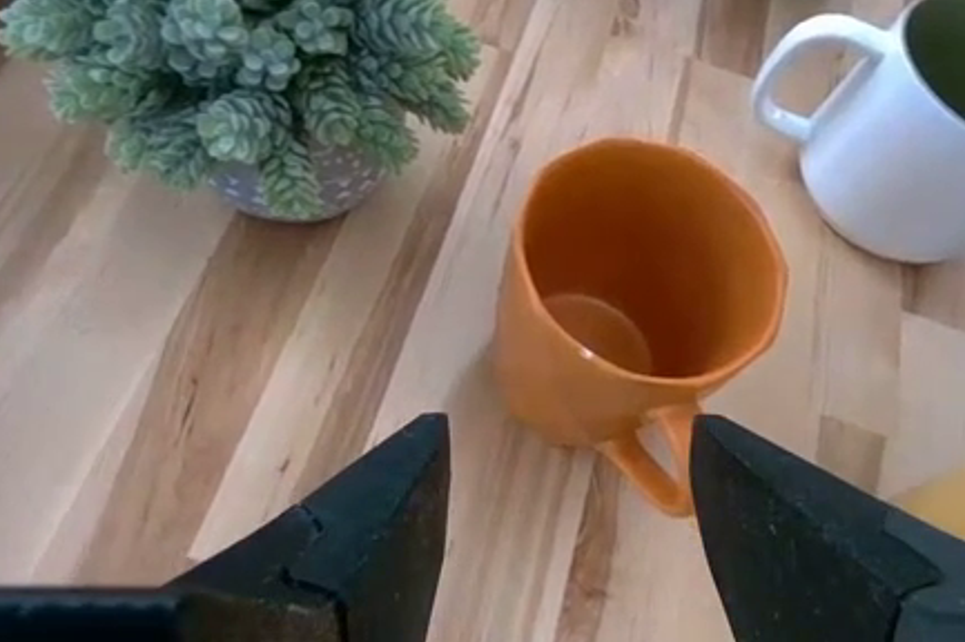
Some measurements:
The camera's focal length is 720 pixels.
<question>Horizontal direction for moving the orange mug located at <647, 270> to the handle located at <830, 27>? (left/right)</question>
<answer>Right</answer>
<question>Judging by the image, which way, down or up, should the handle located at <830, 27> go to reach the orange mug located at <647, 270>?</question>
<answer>Down</answer>
